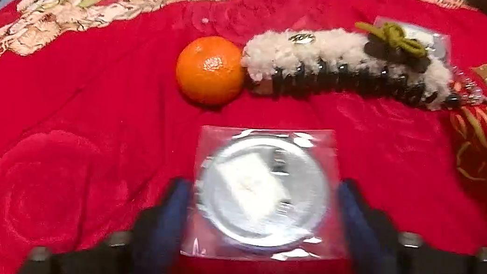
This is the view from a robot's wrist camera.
- For a person standing where the camera is and facing the same way, which hand, right or left, is farther from the fluffy hair clip? Return JSON.
- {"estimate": "left"}
- For the tangerine seen at x=209, y=70 to have a larger x coordinate than the fluffy hair clip, which way must the x-axis increase across the image: left or right? Return JSON.
- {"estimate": "left"}
- If you rotated this photo by 180 degrees, would the fluffy hair clip be the lower of the two, compared with the bagged round badge? Return JSON.
- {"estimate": "yes"}
